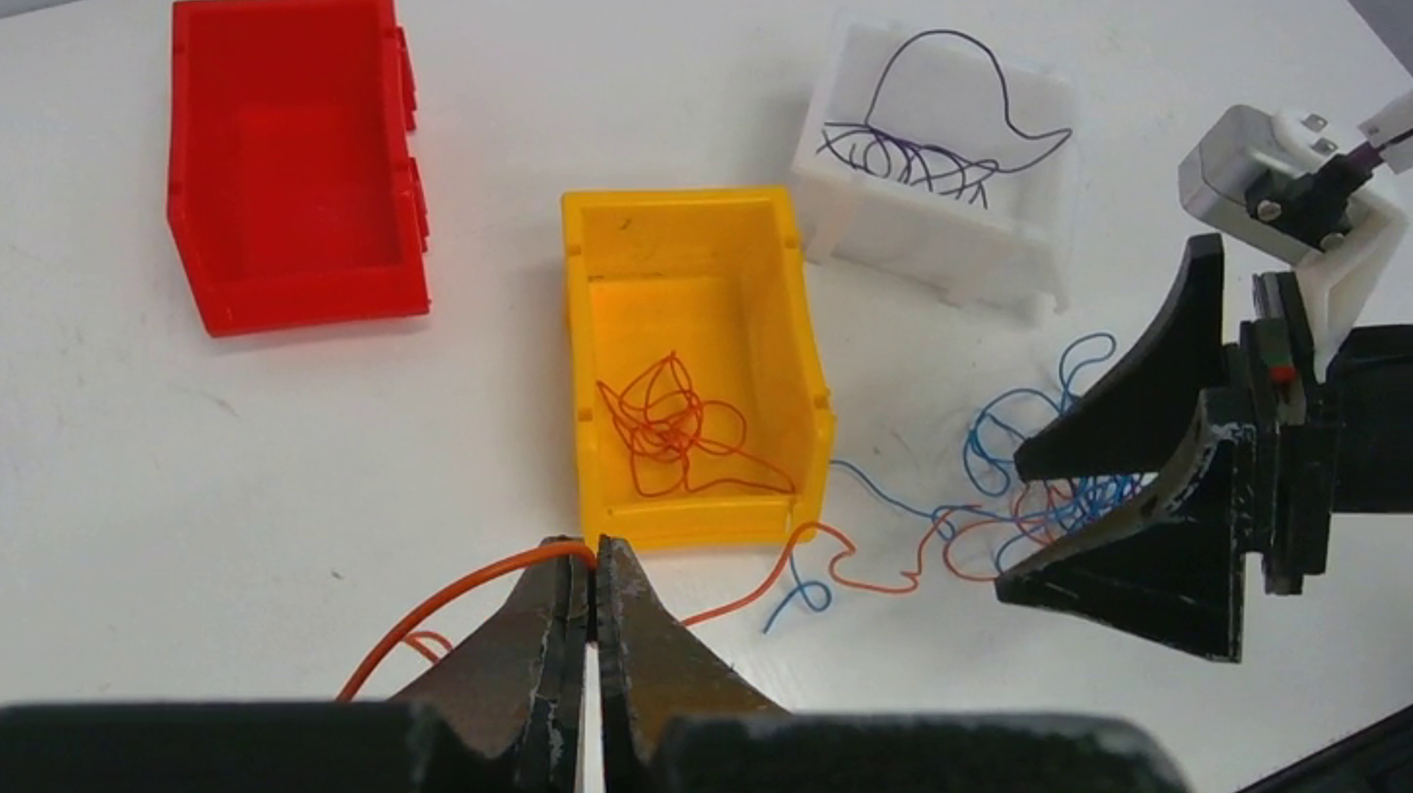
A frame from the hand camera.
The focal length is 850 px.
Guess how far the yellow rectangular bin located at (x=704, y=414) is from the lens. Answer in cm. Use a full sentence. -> The yellow rectangular bin located at (x=704, y=414) appears at a camera distance of 47.7 cm.
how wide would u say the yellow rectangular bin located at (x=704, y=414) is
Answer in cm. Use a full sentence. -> For the yellow rectangular bin located at (x=704, y=414), the width is 11.8 cm.
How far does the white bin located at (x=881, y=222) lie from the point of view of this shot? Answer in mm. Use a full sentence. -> From the lens, the white bin located at (x=881, y=222) is about 472 mm away.
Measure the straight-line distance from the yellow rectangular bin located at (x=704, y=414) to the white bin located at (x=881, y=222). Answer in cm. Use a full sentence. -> The vector from the yellow rectangular bin located at (x=704, y=414) to the white bin located at (x=881, y=222) has a length of 14.6 cm.
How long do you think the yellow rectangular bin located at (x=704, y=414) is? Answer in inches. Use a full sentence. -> In the real world, the longest dimension of the yellow rectangular bin located at (x=704, y=414) is about 7.1 in.
